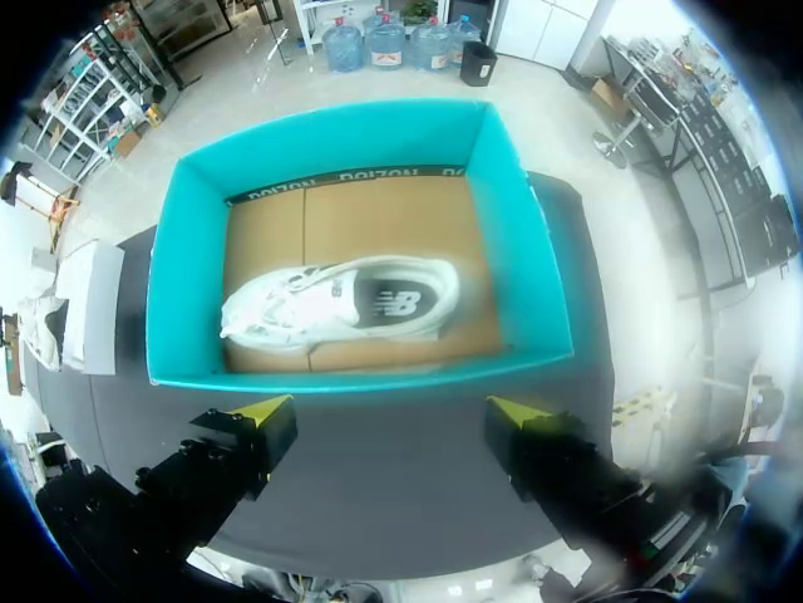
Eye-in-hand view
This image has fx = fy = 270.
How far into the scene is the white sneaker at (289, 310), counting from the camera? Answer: 25.0 cm.
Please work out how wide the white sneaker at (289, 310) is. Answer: 7.0 cm.
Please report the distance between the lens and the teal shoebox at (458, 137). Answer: 28.3 cm.
